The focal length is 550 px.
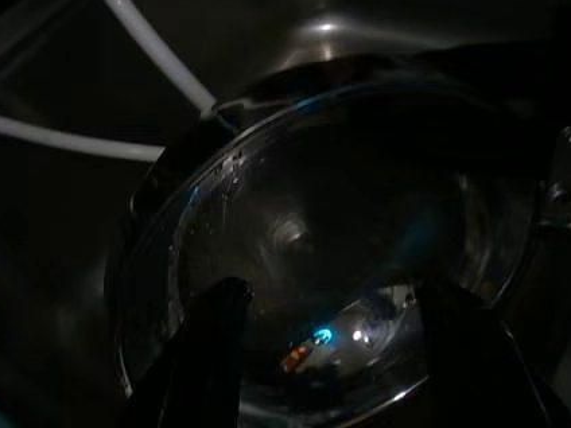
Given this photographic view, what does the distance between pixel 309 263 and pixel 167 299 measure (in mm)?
42

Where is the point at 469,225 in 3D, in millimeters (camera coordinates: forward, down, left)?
(161, 3, -55)

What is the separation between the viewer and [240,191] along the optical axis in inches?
5.95

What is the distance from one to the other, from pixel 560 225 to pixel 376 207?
0.166 feet

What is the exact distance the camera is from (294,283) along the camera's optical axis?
0.16 meters

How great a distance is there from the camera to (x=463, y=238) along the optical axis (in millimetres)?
162

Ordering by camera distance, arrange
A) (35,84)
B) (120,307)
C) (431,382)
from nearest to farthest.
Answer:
(431,382) → (120,307) → (35,84)

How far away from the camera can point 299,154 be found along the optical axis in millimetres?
150

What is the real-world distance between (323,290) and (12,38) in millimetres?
320

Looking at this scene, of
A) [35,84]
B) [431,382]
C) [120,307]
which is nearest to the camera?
[431,382]

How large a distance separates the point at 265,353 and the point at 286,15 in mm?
506

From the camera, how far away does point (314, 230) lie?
16.2 centimetres

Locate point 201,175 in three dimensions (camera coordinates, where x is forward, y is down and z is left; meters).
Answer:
(0.144, -0.010, 0.022)

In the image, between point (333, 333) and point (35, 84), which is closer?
point (333, 333)

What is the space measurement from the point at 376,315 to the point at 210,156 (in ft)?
0.22

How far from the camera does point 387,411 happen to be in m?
0.15

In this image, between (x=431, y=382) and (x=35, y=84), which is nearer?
(x=431, y=382)

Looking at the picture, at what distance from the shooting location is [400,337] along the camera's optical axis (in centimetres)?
15.8

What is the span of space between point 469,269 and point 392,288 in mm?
24

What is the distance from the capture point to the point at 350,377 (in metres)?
0.16

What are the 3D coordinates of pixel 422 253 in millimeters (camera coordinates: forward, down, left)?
(162, 12, -41)

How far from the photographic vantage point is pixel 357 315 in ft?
0.53
